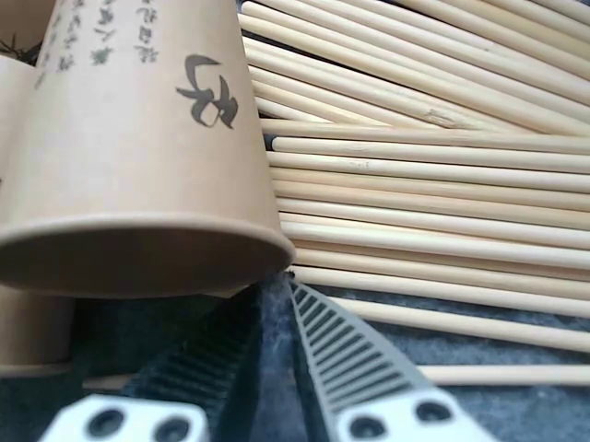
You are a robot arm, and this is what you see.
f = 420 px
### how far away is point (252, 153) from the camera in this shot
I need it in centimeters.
around 10.1cm

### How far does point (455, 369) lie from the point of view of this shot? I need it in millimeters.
around 125mm

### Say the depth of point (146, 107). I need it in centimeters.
around 8.8cm

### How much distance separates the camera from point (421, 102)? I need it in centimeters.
around 14.2cm

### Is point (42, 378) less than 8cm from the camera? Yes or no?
no

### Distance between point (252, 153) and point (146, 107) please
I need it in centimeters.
around 2.6cm

